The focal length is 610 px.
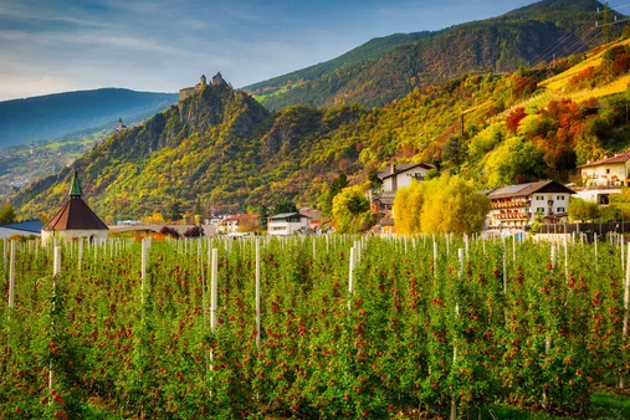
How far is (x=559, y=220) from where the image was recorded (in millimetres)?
51749

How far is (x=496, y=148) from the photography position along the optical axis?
248 feet

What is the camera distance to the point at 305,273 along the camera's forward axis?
21.5m

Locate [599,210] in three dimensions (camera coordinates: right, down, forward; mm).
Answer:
(23429, 57, 49275)

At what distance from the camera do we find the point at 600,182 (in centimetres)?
5776

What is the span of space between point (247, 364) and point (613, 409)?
21.5 ft

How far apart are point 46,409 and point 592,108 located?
73.5 meters

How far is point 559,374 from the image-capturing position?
402 inches

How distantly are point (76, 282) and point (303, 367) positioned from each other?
12.0 m

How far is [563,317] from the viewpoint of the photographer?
10.5m

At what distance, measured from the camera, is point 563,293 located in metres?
11.0

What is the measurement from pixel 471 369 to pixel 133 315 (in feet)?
23.7

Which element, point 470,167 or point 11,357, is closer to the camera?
point 11,357

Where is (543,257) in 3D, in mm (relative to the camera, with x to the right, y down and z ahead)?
(5923, 1241, 15555)

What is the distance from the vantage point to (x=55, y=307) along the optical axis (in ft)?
30.1

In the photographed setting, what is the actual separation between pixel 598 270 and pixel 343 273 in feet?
23.5

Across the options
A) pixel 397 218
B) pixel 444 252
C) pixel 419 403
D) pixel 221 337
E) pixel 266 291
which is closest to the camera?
pixel 221 337

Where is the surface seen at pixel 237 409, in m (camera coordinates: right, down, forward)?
(-1.08, 2.80, 8.58)

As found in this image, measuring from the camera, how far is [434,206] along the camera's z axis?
1583 inches

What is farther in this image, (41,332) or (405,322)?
(405,322)

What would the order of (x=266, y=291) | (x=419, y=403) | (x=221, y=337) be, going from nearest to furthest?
(x=221, y=337) → (x=419, y=403) → (x=266, y=291)

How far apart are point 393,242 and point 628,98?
5152cm

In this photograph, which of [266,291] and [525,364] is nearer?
[525,364]
